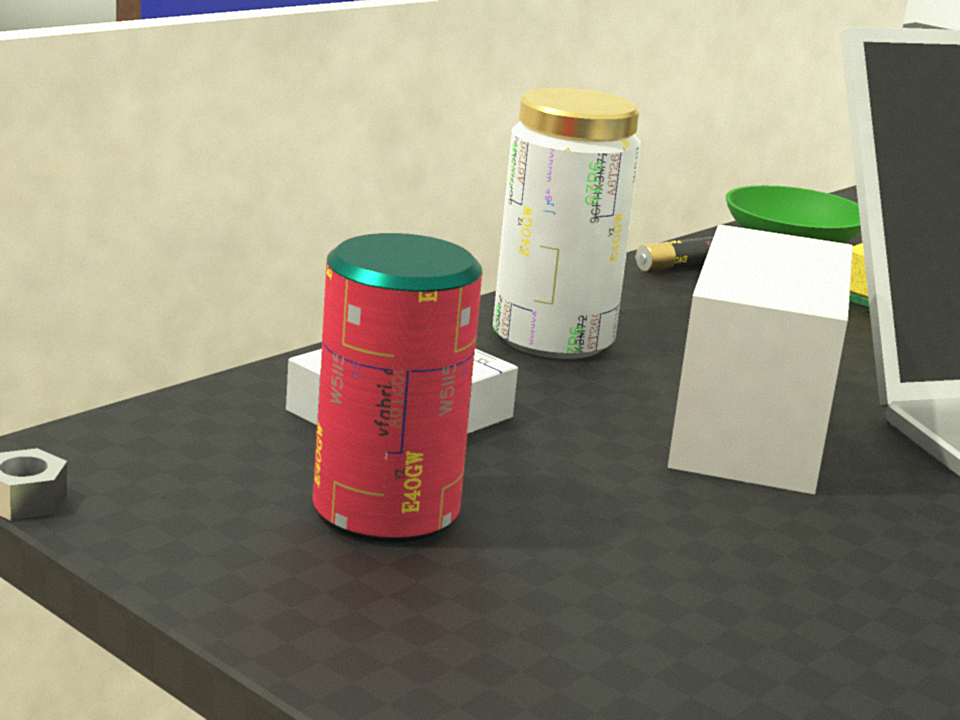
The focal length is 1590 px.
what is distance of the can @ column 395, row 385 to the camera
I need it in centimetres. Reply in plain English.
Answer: 66 centimetres from the camera.
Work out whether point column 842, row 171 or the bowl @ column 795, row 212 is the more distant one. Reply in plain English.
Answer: Looks like point column 842, row 171.
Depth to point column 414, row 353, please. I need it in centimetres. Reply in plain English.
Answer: It's 65 centimetres away.
